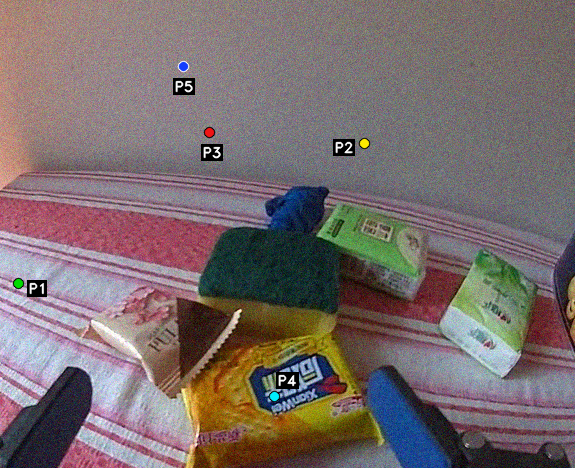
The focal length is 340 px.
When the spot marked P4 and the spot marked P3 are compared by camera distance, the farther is the spot marked P3.
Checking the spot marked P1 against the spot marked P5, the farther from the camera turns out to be the spot marked P5.
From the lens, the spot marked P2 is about 286 millimetres away.
